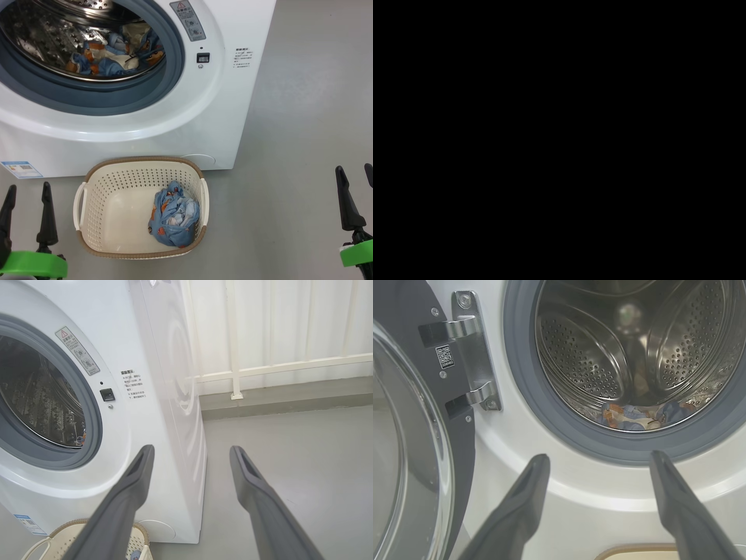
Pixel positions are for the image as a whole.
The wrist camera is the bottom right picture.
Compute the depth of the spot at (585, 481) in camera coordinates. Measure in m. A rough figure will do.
0.39 m
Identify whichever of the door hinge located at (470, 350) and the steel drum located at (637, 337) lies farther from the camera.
The steel drum
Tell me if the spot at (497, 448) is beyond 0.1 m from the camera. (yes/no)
Yes
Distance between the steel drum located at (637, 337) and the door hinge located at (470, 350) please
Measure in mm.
426 mm
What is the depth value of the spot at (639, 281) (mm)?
539 mm
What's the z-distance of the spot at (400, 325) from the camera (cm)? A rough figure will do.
22 cm
